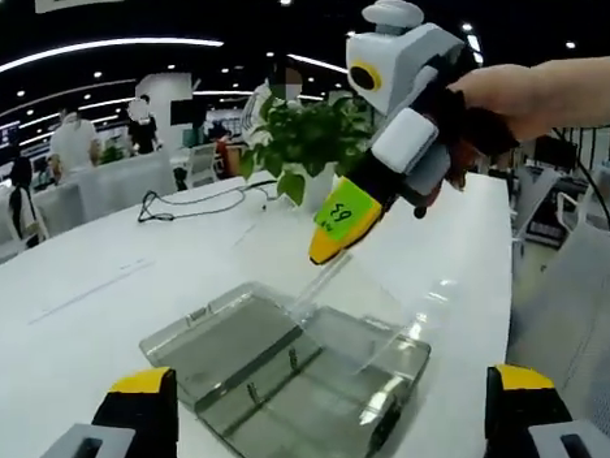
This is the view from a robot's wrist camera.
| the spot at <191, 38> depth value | 3464 millimetres |
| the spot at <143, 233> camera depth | 634 millimetres |
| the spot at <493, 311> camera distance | 288 millimetres |
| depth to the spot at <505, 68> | 118 millimetres |
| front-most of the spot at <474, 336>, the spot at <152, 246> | the spot at <474, 336> |
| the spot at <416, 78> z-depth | 136 millimetres |
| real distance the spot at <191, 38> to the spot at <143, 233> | 4516 millimetres |
